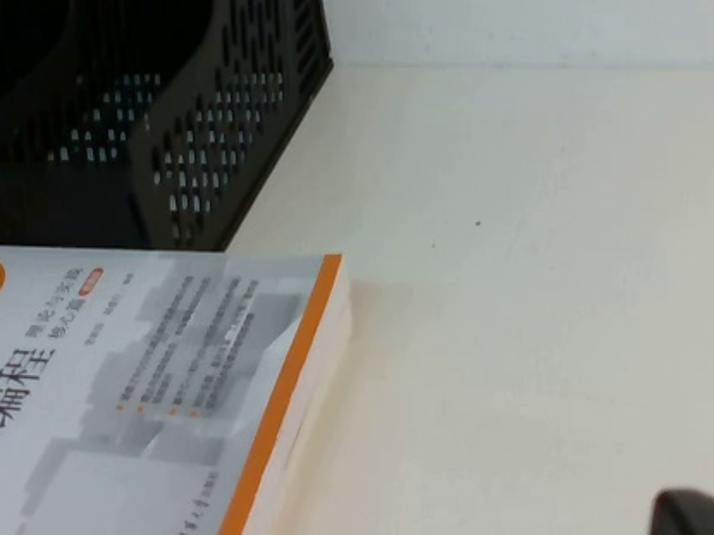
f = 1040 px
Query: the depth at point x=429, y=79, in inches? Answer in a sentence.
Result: The camera depth at point x=429, y=79 is 25.7 inches.
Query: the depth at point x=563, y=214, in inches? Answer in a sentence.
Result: The camera depth at point x=563, y=214 is 20.8 inches.
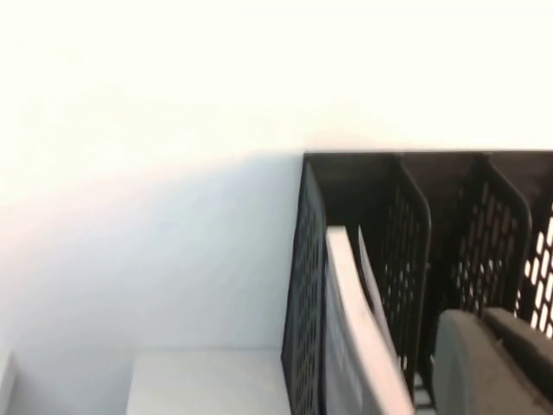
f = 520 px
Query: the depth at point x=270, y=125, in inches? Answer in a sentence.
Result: The camera depth at point x=270, y=125 is 19.8 inches.
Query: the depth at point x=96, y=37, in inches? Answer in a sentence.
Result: The camera depth at point x=96, y=37 is 17.4 inches.
